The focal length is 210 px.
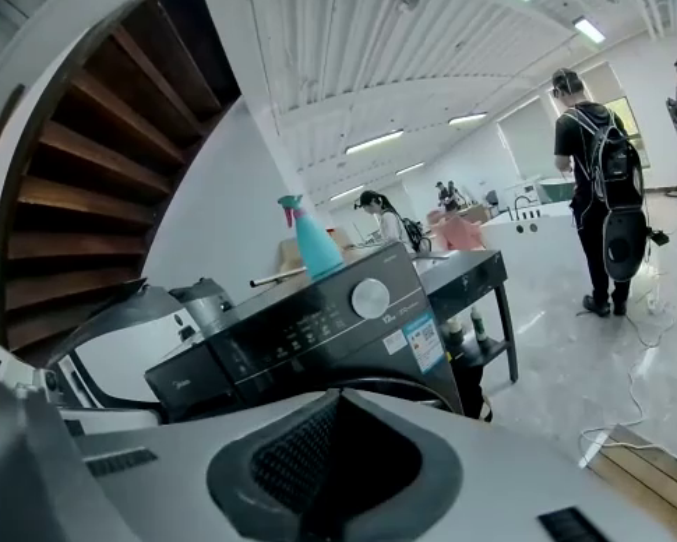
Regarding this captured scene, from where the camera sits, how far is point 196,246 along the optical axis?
1.574 metres

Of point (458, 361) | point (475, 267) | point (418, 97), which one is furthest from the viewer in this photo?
point (418, 97)

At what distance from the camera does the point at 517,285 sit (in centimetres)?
194.7

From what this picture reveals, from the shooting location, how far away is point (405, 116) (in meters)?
3.476

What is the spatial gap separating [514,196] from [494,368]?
5.185 metres

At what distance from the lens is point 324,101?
2.322m

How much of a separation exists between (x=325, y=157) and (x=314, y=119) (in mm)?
1652

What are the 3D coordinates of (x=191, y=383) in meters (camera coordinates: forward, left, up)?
(0.317, 0.277, -0.206)

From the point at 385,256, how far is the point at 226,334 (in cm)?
30.1

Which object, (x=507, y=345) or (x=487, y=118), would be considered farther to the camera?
(x=487, y=118)

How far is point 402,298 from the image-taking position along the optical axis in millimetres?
361

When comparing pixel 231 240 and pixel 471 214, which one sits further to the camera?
pixel 471 214

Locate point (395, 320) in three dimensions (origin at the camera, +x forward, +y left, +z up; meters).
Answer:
(0.358, -0.101, -0.087)

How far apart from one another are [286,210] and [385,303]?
316 mm

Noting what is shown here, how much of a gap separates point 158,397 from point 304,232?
47.8 cm

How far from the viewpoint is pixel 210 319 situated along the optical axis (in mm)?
1138

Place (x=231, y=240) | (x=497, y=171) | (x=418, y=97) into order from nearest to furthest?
(x=231, y=240), (x=418, y=97), (x=497, y=171)

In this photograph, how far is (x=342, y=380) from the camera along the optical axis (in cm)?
34.0

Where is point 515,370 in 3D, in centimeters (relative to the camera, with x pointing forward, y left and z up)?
(95.4, -106.4, -57.7)

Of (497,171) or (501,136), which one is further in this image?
(497,171)

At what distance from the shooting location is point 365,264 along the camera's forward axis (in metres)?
0.350

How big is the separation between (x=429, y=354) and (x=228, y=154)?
80.40 inches

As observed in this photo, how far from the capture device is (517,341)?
1.266 meters
